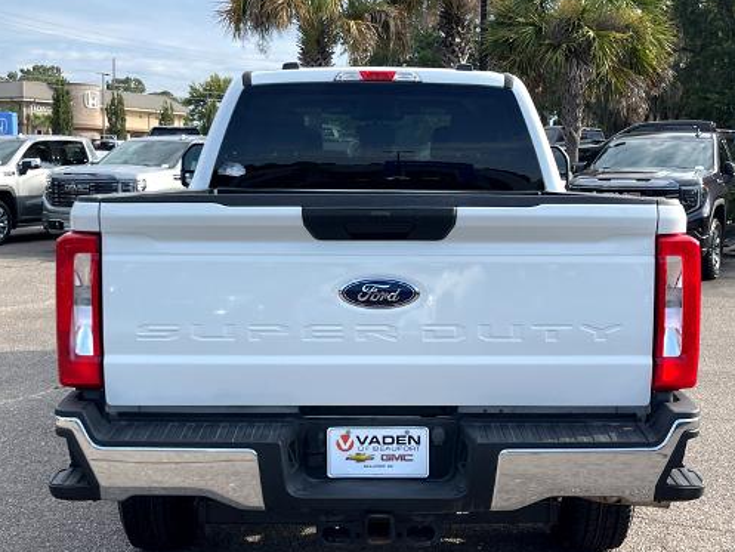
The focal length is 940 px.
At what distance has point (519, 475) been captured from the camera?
10.0 ft

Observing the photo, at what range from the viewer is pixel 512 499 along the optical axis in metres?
3.11

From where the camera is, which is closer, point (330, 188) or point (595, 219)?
point (595, 219)

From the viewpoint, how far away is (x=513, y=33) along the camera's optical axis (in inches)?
672

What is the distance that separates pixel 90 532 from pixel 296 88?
238 cm

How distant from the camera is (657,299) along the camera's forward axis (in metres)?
3.11

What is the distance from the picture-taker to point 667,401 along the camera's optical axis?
10.5 ft

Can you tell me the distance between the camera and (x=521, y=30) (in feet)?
55.9

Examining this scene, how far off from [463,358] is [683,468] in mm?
885

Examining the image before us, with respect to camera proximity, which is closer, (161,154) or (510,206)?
(510,206)

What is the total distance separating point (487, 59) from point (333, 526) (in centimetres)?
1568

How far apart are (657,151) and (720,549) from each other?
9104mm

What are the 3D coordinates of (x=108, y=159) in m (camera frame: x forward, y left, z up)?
(15.88, 4.38, 1.98)

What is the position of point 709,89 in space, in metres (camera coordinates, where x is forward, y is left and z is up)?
(37.31, -13.62, 7.43)

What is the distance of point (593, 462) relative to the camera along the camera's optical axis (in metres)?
3.04

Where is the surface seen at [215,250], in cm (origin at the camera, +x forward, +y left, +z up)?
(309, 50, 8)

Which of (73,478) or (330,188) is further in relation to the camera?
(330,188)

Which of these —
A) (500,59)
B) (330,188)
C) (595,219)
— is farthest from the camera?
(500,59)

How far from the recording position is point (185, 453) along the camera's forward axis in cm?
300

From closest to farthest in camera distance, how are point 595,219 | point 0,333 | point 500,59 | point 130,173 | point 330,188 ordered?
point 595,219 < point 330,188 < point 0,333 < point 130,173 < point 500,59

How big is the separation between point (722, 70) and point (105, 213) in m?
37.9

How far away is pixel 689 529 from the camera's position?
433cm

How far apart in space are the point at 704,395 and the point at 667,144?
21.8 ft
